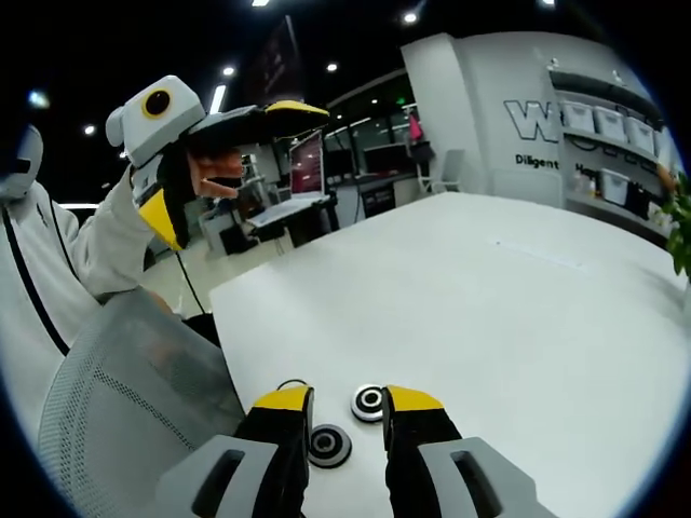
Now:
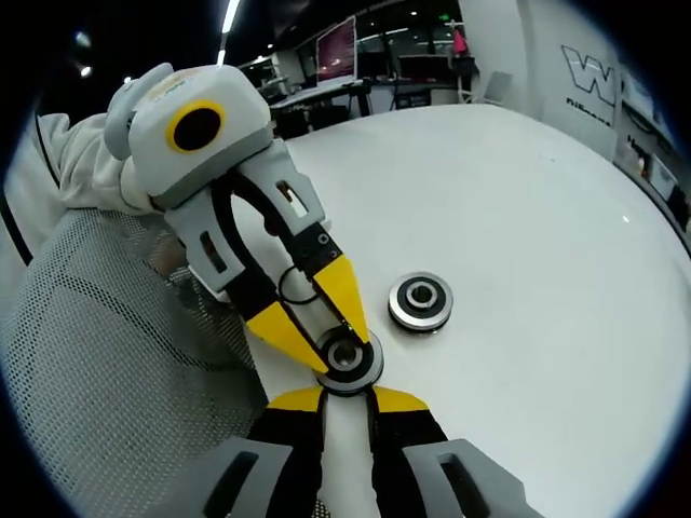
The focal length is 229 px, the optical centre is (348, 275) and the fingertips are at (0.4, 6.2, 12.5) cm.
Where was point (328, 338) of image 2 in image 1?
[313, 433]
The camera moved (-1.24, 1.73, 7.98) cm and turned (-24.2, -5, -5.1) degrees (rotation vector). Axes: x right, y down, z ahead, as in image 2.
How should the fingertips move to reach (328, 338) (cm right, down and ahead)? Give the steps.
Match in image 1: (313, 433)
Lens distortion: too large to triangulate
Depth by eye ≈ 13.2 cm
Right of the camera = (x − centre x) × depth ÷ focal length = (328 − 348) × 13.2 ÷ 229 = -1.2 cm
Down from the camera = (y − centre y) × depth ÷ focal length = (338 − 275) × 13.2 ÷ 229 = 3.6 cm
From the fingertips = (right, down, depth) − fingertips = (-1.2, 3.6, 13.2) − (0.4, 6.2, 12.5) = (-1.6, -2.6, 0.7) cm
Between the fingers? no
